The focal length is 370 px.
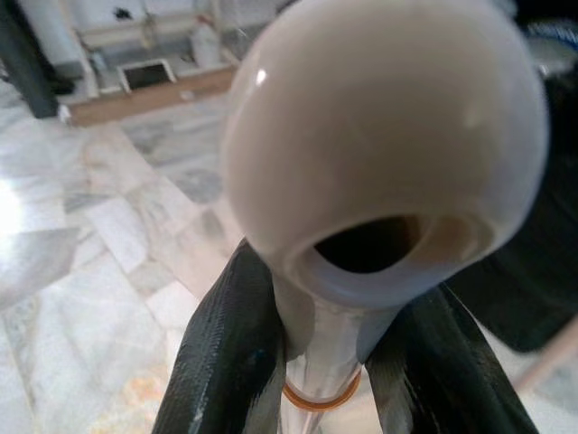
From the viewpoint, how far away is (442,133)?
46 mm

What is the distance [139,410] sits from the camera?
31.51 inches

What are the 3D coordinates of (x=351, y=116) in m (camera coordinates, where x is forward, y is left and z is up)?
(0.047, -0.008, 0.013)

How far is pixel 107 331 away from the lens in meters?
0.93

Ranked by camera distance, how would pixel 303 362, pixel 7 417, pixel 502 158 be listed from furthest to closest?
pixel 7 417 → pixel 303 362 → pixel 502 158

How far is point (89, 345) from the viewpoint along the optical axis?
90.3 cm

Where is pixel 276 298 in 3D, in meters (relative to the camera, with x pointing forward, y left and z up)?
(0.062, 0.003, -0.014)

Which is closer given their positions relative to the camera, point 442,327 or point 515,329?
point 442,327

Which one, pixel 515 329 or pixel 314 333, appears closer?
pixel 314 333

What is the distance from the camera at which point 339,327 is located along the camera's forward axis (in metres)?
0.06

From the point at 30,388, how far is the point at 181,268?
436 millimetres

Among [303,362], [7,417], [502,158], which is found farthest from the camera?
[7,417]

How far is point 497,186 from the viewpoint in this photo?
0.161ft

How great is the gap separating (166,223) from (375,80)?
1217mm

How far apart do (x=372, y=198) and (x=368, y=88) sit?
0.047ft

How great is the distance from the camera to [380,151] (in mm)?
47

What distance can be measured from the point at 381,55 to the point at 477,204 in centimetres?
2.4

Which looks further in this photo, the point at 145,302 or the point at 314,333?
the point at 145,302

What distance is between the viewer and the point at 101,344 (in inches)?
35.60

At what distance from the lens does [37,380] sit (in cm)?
85.0

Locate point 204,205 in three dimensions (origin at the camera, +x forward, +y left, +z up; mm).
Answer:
(1241, 298, 35)

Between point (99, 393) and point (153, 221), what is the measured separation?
53.8 centimetres
